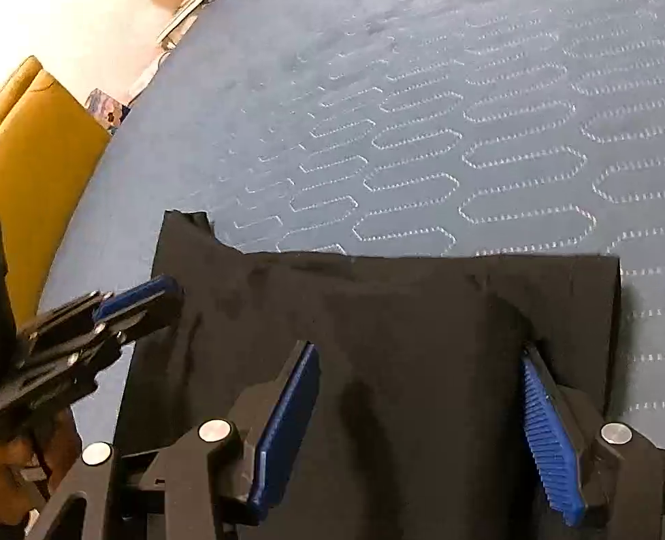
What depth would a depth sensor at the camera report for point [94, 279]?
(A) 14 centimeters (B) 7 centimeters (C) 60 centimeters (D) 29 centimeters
(C)

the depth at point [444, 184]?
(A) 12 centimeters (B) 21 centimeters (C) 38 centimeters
(B)

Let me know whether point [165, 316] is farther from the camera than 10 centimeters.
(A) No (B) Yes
(B)

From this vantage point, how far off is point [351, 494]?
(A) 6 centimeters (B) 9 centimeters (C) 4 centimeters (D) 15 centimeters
(D)

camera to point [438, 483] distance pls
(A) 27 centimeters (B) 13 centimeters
(B)

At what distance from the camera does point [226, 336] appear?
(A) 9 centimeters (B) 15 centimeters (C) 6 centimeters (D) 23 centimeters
(D)

